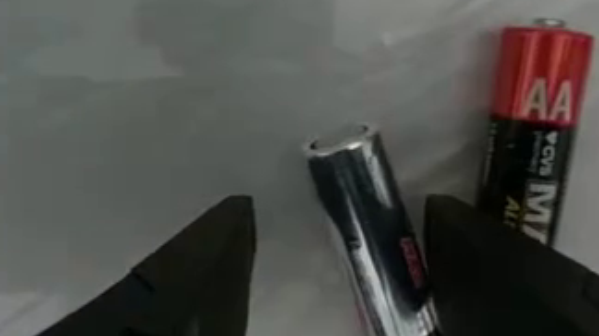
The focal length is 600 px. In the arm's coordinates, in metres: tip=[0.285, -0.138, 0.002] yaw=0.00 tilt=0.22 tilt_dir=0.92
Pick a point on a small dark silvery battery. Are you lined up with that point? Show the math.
Small dark silvery battery: at (383, 264)
Going straight down, the gripper lands at: (332, 222)
Gap right in the picture ~ 0.006 m
Gap up in the picture ~ -0.004 m
Picture right, in the arm's axes = (cos(yaw), sin(yaw)) = (cos(0.00), sin(0.00)) = (1.000, 0.000)
Picture up, in the arm's axes = (-sin(yaw), cos(yaw)) = (0.000, 1.000)
Move = gap right * picture right + gap up * picture up = 0.006 * (1.000, 0.000) + (-0.004) * (0.000, 1.000) = (0.006, -0.004) m
Goal = tip + move = (0.285, -0.138) + (0.006, -0.004) = (0.291, -0.142) m
Distance to move = sqrt(0.006**2 + (-0.004)**2) = 0.007 m
Lined up (within 0.02 m)? 0.007 < 0.02, so yes
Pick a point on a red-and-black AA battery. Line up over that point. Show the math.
Red-and-black AA battery: at (531, 132)
Going straight down, the gripper lands at: (332, 222)
Gap right in the picture ~ 0.030 m
Gap up in the picture ~ 0.018 m
Picture right, in the arm's axes = (cos(yaw), sin(yaw)) = (cos(0.00), sin(0.00)) = (1.000, 0.000)
Picture up, in the arm's axes = (-sin(yaw), cos(yaw)) = (0.000, 1.000)
Move = gap right * picture right + gap up * picture up = 0.030 * (1.000, 0.000) + 0.018 * (0.000, 1.000) = (0.030, 0.018) m
Goal = tip + move = (0.285, -0.138) + (0.030, 0.018) = (0.315, -0.120) m
Distance to move = sqrt(0.030**2 + 0.018**2) = 0.035 m
Lined up already (within 0.02 m)? 0.035 >= 0.02, so no
